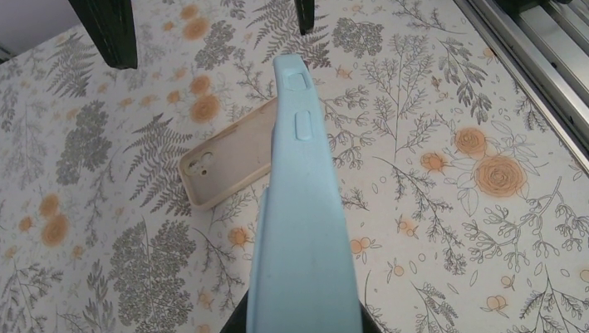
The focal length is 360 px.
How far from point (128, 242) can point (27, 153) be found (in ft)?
0.837

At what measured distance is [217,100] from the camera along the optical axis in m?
0.449

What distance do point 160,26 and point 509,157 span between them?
0.499m

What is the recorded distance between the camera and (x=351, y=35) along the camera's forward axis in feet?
1.401

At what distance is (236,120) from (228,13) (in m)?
0.186

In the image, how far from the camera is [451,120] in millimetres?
349

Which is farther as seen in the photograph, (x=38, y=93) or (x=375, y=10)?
(x=38, y=93)

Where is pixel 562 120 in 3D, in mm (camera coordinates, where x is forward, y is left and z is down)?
(321, -241, -41)

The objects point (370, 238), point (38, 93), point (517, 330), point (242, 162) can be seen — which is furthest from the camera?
point (38, 93)

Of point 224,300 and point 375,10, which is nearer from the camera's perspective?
point 224,300

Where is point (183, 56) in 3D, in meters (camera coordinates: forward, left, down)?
(0.500, 0.156, -0.153)

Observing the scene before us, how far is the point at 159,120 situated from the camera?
463mm

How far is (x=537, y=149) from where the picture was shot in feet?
1.034

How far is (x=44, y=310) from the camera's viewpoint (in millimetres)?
398

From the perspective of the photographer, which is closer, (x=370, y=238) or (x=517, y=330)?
(x=517, y=330)

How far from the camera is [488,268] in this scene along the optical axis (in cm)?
29.0

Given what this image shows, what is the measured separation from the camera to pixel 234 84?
17.72 inches

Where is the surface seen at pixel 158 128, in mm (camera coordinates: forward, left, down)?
(458, 174, -49)

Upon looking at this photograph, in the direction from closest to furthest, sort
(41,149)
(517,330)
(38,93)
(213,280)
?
(517,330)
(213,280)
(41,149)
(38,93)

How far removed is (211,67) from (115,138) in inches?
6.22

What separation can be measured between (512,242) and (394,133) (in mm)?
141

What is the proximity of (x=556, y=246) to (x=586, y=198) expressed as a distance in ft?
0.160

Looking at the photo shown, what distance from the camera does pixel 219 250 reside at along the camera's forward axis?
0.365 meters
